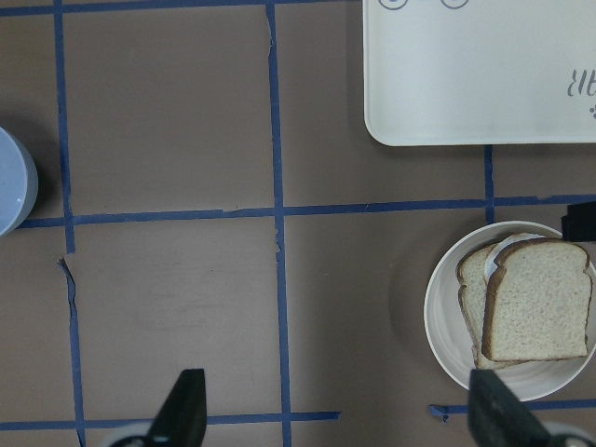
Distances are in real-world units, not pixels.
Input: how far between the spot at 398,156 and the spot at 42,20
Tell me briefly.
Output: About 17.2 inches.
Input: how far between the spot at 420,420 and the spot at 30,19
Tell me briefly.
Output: About 25.5 inches.
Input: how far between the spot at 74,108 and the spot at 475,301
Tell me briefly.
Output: About 19.9 inches.
